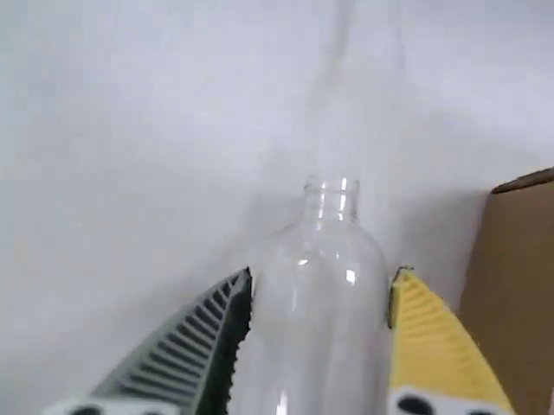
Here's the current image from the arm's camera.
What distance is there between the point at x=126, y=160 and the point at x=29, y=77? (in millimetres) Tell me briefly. The 3D distance between the point at x=126, y=160 and the point at x=29, y=77 comes to 47mm.
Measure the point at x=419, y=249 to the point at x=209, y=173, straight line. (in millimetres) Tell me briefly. The vector from the point at x=419, y=249 to the point at x=209, y=173 has a length of 90mm.
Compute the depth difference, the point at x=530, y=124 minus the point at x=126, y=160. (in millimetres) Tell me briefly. The difference in camera distance, the point at x=530, y=124 minus the point at x=126, y=160, is 23mm.
